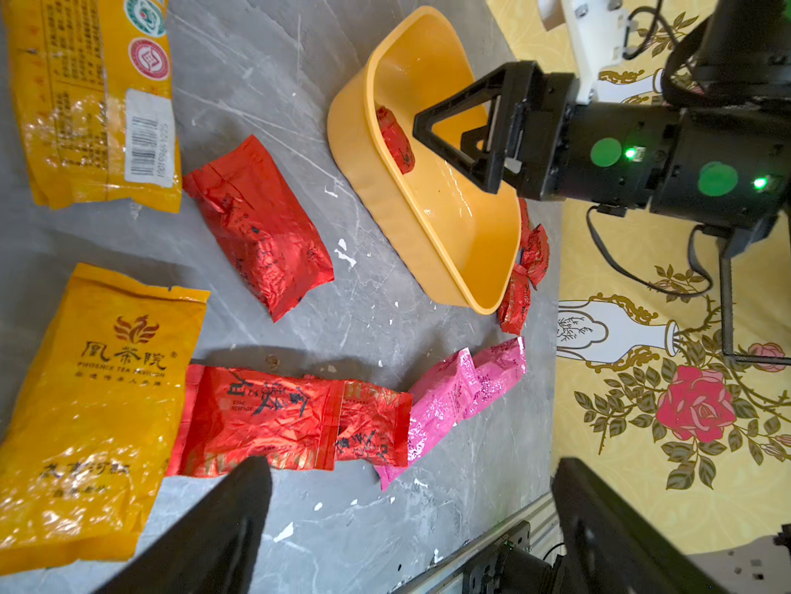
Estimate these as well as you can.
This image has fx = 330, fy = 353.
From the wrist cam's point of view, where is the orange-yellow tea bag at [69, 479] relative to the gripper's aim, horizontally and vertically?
The horizontal and vertical correction to target the orange-yellow tea bag at [69, 479] is 12.9 centimetres left and 3.0 centimetres down.

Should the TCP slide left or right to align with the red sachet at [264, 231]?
To bring the tool in line with the red sachet at [264, 231], nudge it left.

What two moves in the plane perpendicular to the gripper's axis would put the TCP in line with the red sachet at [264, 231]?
The sideways and vertical offset from the gripper's axis to the red sachet at [264, 231] is 8.3 centimetres left and 2.8 centimetres up.

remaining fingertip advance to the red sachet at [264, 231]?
The along-axis distance from the fingertips to the red sachet at [264, 231] works out to 12.4 centimetres.

